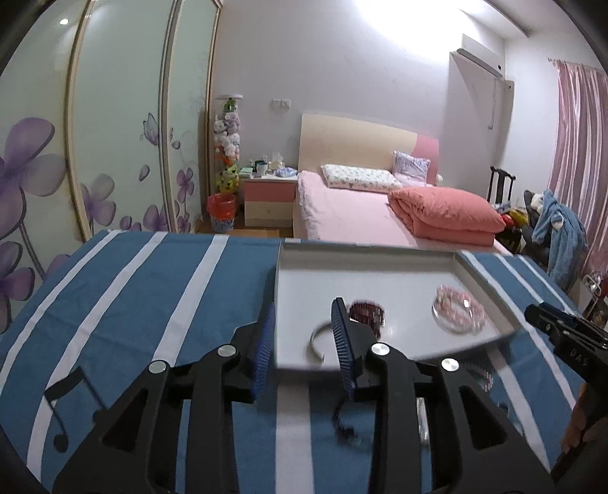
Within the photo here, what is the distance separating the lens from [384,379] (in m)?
0.062

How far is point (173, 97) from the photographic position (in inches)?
44.86

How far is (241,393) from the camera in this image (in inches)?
2.50

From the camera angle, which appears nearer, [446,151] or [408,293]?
[408,293]

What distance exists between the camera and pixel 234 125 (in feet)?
5.838

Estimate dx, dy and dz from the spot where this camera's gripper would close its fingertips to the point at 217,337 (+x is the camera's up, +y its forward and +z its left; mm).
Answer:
(-62, 96, 92)

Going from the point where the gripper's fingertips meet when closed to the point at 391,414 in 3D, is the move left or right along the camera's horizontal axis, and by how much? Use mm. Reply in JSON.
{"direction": "right", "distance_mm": 23}

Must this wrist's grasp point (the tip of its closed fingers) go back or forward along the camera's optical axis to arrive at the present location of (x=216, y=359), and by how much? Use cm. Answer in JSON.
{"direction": "back", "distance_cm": 6.1}

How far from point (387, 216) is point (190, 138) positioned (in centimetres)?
159.8

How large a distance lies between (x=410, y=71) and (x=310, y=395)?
8.916ft

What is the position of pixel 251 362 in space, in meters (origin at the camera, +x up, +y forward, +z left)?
(-0.039, 0.072, 0.018)

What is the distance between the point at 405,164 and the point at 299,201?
1185mm

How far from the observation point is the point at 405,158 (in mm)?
2034

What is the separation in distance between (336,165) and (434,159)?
113.4cm

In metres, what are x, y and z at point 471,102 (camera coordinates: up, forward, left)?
(1.727, 1.847, -2.000)

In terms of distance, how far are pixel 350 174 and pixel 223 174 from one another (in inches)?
44.34

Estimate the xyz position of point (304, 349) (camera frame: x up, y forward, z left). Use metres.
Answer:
(-0.106, 0.226, -0.001)

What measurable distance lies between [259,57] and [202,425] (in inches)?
95.93

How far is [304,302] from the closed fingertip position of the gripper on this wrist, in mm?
162

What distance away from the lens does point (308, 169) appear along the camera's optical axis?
7.011ft

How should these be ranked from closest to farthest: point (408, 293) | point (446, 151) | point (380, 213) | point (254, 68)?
1. point (408, 293)
2. point (380, 213)
3. point (254, 68)
4. point (446, 151)

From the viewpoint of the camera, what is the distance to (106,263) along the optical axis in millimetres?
300

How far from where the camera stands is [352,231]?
1.201 meters

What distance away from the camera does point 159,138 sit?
1140mm

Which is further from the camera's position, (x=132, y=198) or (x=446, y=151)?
(x=446, y=151)

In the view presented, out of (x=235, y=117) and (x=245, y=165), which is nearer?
(x=235, y=117)

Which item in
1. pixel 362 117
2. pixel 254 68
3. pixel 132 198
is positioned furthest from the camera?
pixel 362 117
